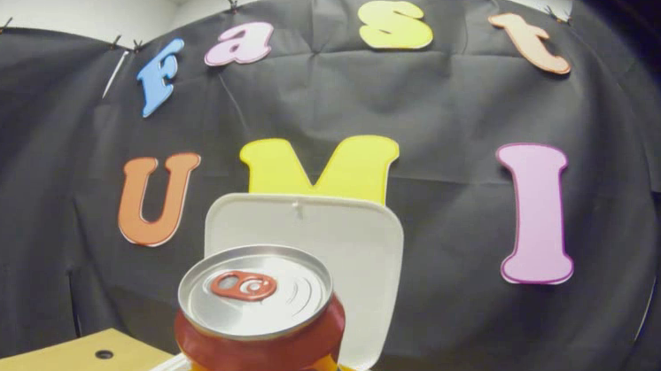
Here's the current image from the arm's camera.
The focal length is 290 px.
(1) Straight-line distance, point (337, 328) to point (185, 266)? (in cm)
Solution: around 68.7 cm
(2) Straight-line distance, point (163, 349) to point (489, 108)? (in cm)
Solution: around 113.9 cm
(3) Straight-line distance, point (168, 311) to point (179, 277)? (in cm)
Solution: around 12.7 cm
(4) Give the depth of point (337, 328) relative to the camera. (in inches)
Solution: around 3.4 in
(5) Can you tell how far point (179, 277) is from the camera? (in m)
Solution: around 0.631 m
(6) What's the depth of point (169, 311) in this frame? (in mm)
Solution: around 614 mm
